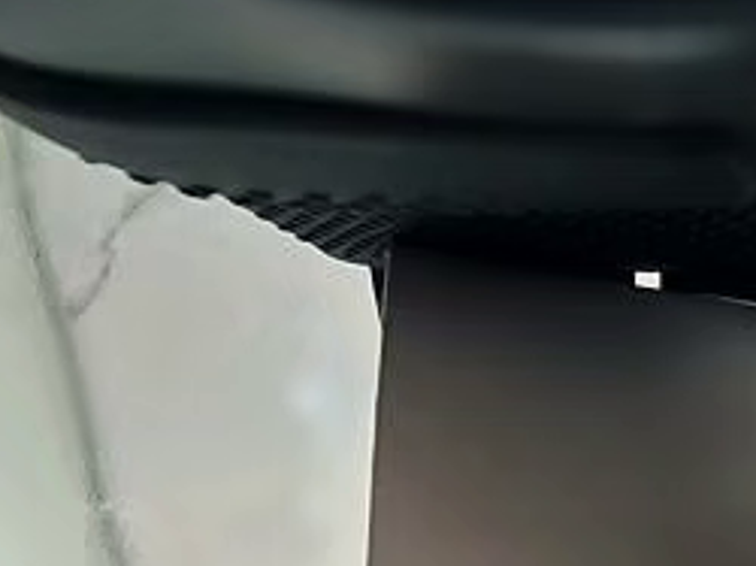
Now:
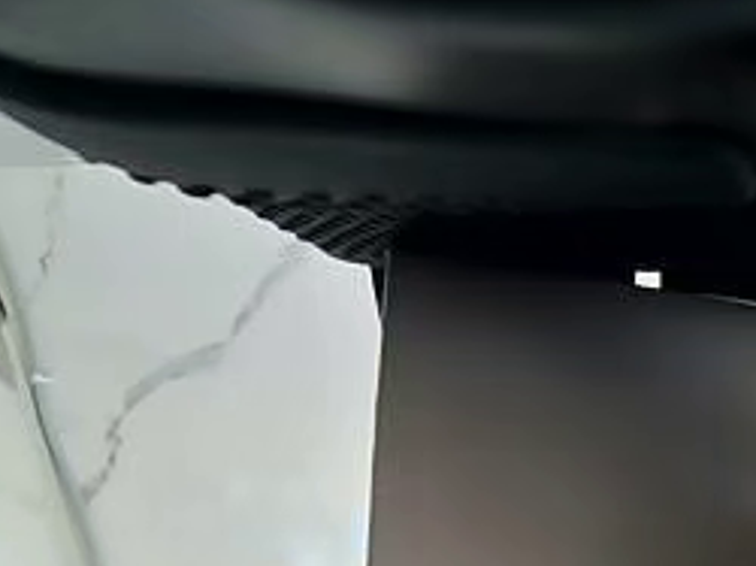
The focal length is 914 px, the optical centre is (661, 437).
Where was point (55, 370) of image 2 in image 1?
[46, 175]
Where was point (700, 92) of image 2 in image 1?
on the gripper
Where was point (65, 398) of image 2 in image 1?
[55, 206]
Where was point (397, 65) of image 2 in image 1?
on the gripper
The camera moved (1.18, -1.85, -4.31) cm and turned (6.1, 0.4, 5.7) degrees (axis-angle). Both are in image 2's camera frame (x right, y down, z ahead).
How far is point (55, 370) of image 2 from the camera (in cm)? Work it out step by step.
Match in image 1: (46, 175)
Lens distortion: small
With the camera's turn undone = (46, 175) rotated by (-6.1, -0.4, -5.7) degrees = (32, 337)
Parallax in y = 337 - 370 = -33 px
Pixels from centre = 337 - 437 = -100 px
Depth = (focal length · move down - pixels from centre · move ahead) / parallax = (914 · (-1.85) - (-100) · (-4.31)) / (-33) = (-1690.9 - 431) / (-33) = -2121.9 / (-33) = 64.3 cm
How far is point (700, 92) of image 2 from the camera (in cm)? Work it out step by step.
Match in image 1: it moves with the camera, so can't triangulate
Estimated depth ≈ 5.2 cm
